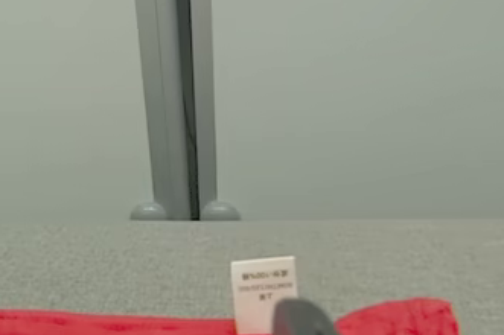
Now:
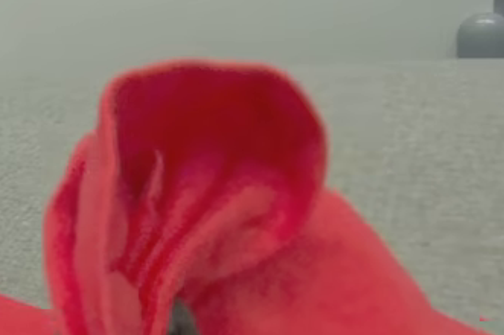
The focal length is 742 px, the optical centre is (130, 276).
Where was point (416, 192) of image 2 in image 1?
[52, 295]
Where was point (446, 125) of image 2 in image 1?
[80, 256]
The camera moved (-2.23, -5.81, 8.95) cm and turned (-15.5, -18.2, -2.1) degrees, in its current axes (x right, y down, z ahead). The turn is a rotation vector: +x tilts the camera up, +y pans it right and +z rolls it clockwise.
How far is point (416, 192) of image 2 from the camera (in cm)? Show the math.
In image 1: (52, 295)
Lens distortion: small
With the camera's turn undone = (52, 295) rotated by (15.5, 18.2, 2.1) degrees = (296, 89)
Parallax in x = 296 - 416 = -120 px
Pixels from centre = 296 - 130 = 166 px
Depth = (focal length × move right - pixels from centre × move ahead) / parallax = (742 × (-2.23) - 166 × 8.95) / (-120) = (-1654.66 - 1485.7) / (-120) = -3140.36 / (-120) = 26.2 cm
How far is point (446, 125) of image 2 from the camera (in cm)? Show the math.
In image 1: (80, 256)
Lens distortion: small
With the camera's turn undone = (80, 256) rotated by (15.5, 18.2, 2.1) degrees = (329, 45)
Parallax in x = 329 - 446 = -117 px
Pixels from centre = 329 - 130 = 199 px
Depth = (focal length × move right - pixels from centre × move ahead) / parallax = (742 × (-2.23) - 199 × 8.95) / (-117) = (-1654.66 - 1781.05) / (-117) = -3435.71 / (-117) = 29.4 cm
